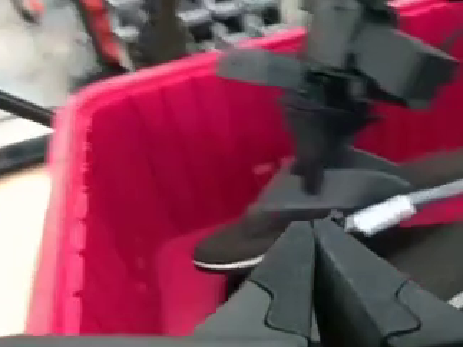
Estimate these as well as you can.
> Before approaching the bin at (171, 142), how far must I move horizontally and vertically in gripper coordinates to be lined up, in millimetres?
left 108 millimeters, down 95 millimeters
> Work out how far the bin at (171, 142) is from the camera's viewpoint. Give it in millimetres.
about 484 millimeters
